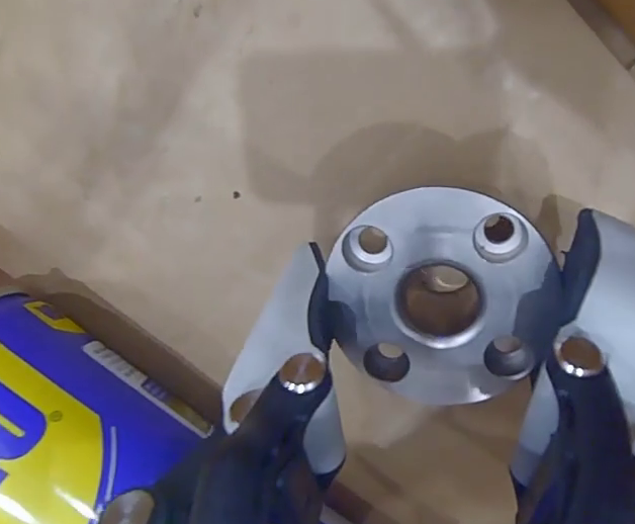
Need depth of point [109, 152] from the camera. (in inches) No need to be exact. Spell it out. Answer: Six inches
Need depth of the metal flange @ [445, 377] from the camera. (in inches) No need to be exact. Spell it out. Answer: Four inches
Need depth of point [403, 266] from the camera. (in inches) No need to be exact. Spell it out. Answer: Four inches
Need depth of point [613, 98] from the camera. (in inches) No need to be exact. Spell it out. Answer: Four inches
